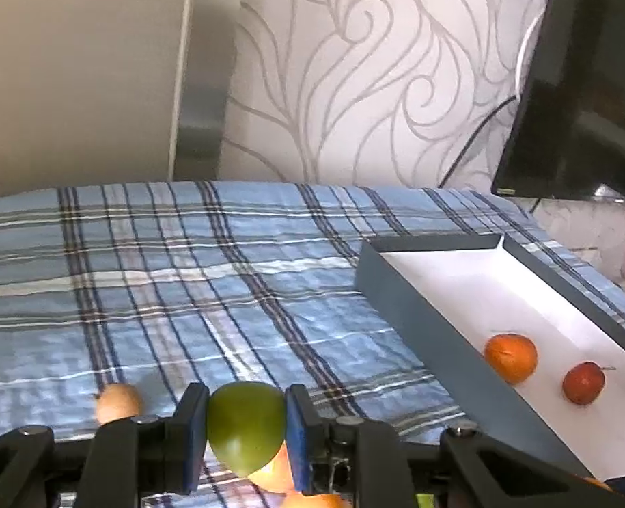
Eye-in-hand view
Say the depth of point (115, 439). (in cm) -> 8.8cm
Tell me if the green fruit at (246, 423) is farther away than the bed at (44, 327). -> nope
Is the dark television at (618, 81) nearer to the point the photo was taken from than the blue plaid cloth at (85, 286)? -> nope
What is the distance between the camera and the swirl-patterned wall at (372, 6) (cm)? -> 60.9cm
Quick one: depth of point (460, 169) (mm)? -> 828mm
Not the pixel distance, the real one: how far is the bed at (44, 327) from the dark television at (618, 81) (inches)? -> 37.9in
